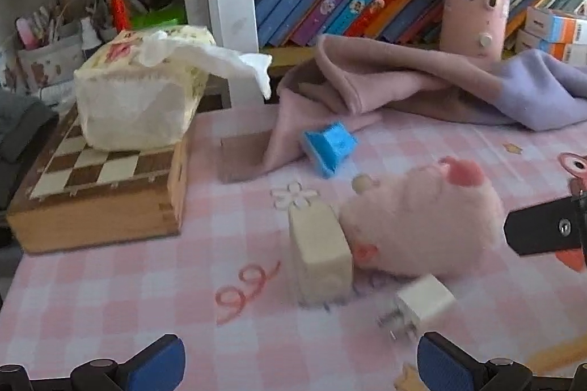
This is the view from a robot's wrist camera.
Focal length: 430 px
If someone accidentally deleted half the image and the box @ x=554, y=26 vanished, which half went, right or left? -> right
Suppose the arm on whichever side of the frame is closer handles the pink plush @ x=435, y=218. Is that the left-side arm? -> no
